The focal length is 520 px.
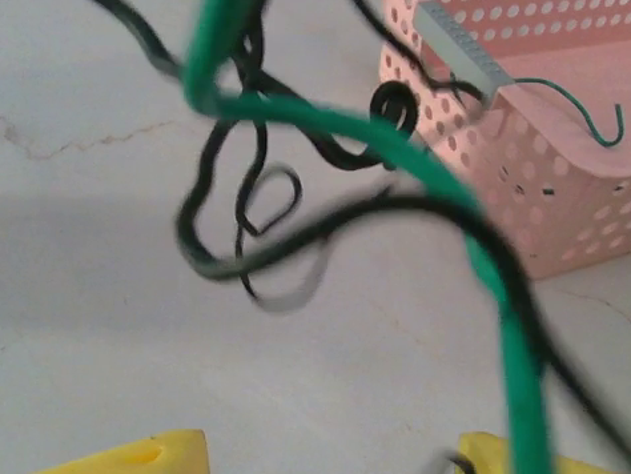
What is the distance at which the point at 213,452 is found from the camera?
0.656 ft

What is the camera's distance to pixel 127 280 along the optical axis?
0.252 m

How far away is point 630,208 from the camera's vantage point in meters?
0.231

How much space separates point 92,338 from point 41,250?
0.061 meters

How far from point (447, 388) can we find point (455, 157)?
0.447 feet

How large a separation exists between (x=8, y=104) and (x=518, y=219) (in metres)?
0.313

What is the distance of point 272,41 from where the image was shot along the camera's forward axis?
40.6 centimetres

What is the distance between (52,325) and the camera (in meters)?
0.233

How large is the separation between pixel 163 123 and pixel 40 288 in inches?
5.25

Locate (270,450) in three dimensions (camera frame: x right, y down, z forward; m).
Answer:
(-0.018, 0.084, 0.202)

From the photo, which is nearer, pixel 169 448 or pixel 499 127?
pixel 169 448

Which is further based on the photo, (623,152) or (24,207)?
(623,152)

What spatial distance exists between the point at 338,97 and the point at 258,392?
219mm

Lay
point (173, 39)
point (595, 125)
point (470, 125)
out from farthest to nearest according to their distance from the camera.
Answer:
point (173, 39) → point (595, 125) → point (470, 125)

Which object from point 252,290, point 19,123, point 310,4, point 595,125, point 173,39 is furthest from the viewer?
point 310,4

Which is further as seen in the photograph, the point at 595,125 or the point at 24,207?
the point at 595,125

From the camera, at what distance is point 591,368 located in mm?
235

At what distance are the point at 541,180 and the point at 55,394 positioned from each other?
0.741 feet

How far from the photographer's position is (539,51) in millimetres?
411

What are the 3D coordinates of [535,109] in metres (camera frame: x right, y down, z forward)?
(0.094, -0.054, 0.223)

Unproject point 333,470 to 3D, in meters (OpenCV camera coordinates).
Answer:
(0.007, 0.091, 0.198)

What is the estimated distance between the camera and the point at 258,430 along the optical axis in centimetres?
20.7

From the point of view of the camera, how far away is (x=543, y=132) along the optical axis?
0.214 m
